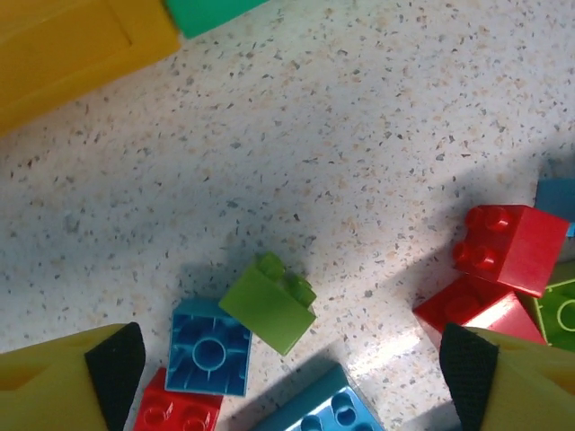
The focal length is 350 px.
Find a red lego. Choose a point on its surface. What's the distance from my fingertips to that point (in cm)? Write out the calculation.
Where the fingertips would meet: pixel (292, 343), depth ≈ 9.3 cm
Red lego: pixel (166, 410), depth ≈ 13.8 cm
Forward = object depth − fingertip depth = 13.8 − 9.3 = 4.5 cm
Right of the fingertips ≈ -4.9 cm
Down from the fingertips ≈ 4.4 cm
Total distance = √(forward² + right² + down²) = √(4.5² + (-4.9)² + 4.4²) = 8.0 cm
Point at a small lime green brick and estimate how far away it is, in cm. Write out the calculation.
Pixel: (270, 300)
Edge pixels: (241, 276), (306, 330)
Size in the image = √((306 − 241)² + (330 − 276)²) = 85 px
Physical size ≈ 3.1 cm
Distance = focal length × physical size ÷ size in the image = 350 × 3.1 ÷ 85 = 12.8 cm
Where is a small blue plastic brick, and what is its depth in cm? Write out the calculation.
Pixel: (210, 343)
Edge pixels: (205, 392), (214, 301)
Size in the image = √((214 − 205)² + (392 − 301)²) = 91 px
Physical size ≈ 3.5 cm
Distance = focal length × physical size ÷ size in the image = 350 × 3.5 ÷ 91 = 13.5 cm
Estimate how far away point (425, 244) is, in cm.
16.1
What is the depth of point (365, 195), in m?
0.159
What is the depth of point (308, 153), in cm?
15.8
